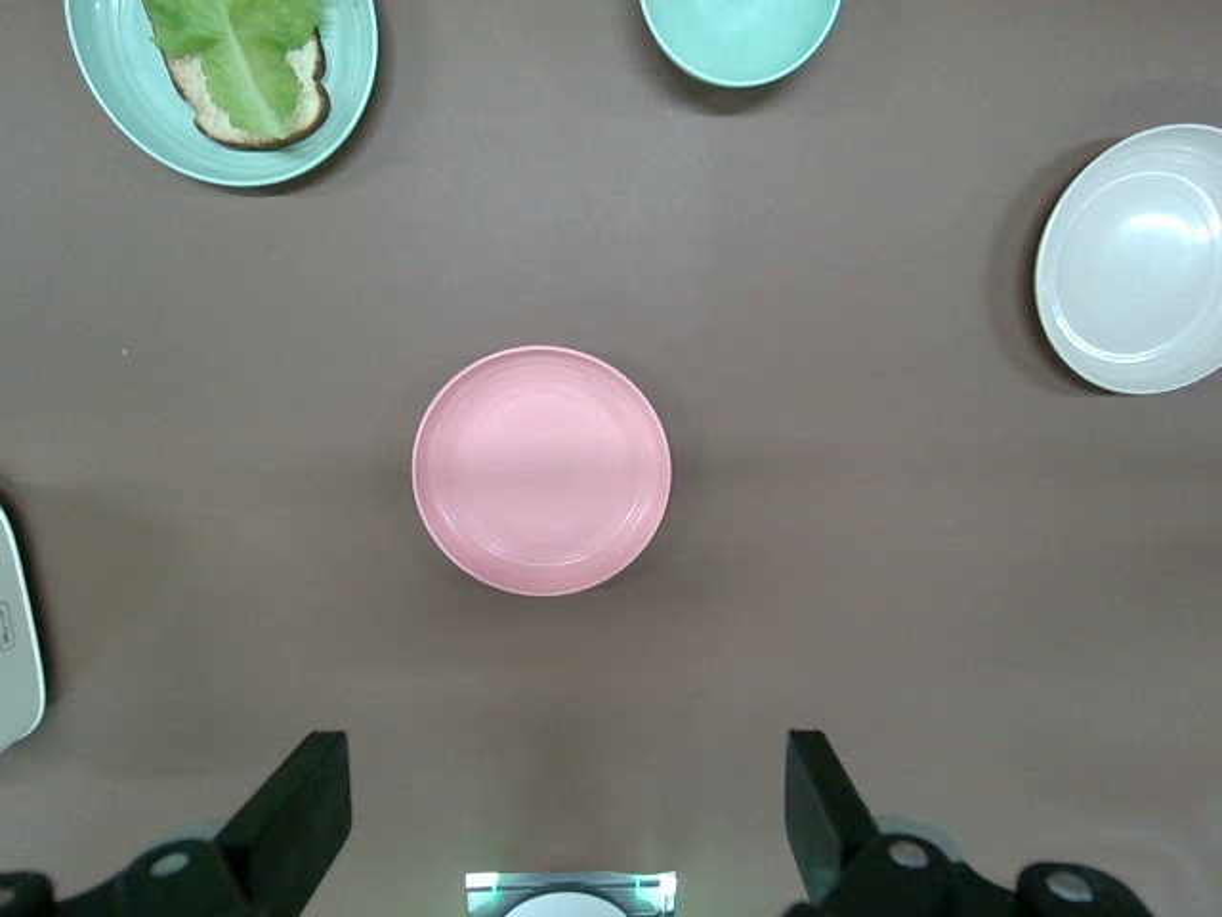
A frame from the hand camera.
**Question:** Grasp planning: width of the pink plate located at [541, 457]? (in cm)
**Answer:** About 19.6 cm.

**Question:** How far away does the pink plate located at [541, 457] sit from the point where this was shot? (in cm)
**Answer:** About 58.5 cm.

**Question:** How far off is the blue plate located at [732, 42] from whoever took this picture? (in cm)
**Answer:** About 50.3 cm.

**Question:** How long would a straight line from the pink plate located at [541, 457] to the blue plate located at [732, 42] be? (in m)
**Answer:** About 0.325 m.

